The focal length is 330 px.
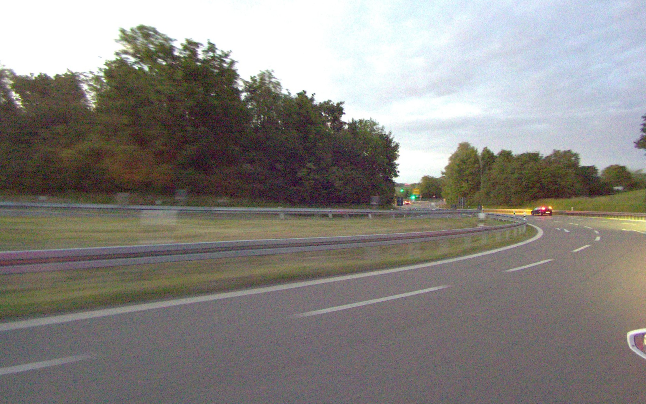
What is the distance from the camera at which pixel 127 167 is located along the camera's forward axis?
87.7ft

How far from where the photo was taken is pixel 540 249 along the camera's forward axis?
1286 cm

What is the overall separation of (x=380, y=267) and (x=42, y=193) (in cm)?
2949

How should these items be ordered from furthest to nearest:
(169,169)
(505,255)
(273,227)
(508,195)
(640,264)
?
(508,195), (169,169), (273,227), (505,255), (640,264)

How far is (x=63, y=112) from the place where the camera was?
29084 millimetres

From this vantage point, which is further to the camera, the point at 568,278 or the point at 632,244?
the point at 632,244

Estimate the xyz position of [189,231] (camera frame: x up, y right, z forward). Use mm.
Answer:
(-866, -4464, 10865)

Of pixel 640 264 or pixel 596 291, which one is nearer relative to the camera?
pixel 596 291

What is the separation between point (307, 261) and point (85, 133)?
31630 millimetres

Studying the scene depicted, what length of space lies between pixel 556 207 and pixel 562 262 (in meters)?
59.7

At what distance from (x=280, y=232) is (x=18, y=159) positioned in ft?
88.6

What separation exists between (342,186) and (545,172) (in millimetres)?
54490

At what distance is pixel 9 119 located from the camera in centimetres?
2825

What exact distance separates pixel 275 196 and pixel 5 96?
25929 mm

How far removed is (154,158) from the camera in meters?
27.9

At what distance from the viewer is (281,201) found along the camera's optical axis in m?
31.3

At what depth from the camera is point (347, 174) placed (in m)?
36.9

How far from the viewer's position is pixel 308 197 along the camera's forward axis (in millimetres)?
32931

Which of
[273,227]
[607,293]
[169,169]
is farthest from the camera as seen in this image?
[169,169]

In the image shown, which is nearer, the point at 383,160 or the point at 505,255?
the point at 505,255

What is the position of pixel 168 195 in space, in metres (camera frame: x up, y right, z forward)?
(0.72, -12.81, 27.06)

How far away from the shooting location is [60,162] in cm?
2565

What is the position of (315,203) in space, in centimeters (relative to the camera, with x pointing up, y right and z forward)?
(11, -105, 3349)
